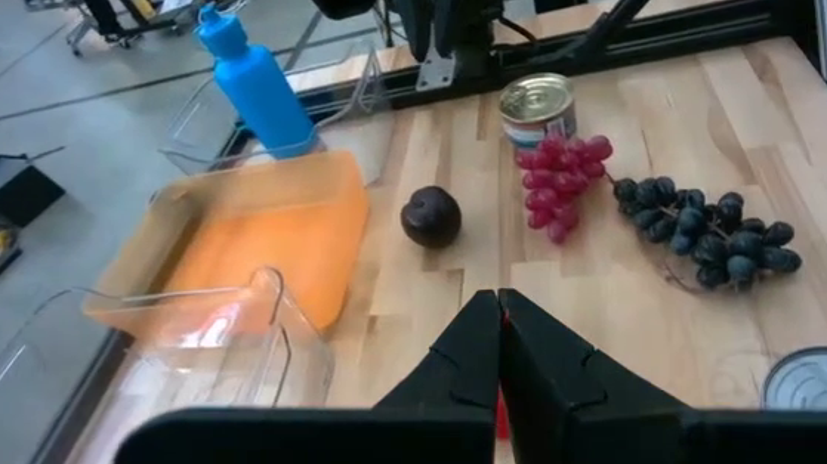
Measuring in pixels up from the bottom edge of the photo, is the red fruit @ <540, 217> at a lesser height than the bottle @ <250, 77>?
Yes.

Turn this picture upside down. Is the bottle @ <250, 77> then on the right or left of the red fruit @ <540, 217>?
Right.

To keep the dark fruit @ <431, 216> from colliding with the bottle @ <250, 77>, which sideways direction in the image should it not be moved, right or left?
Left.

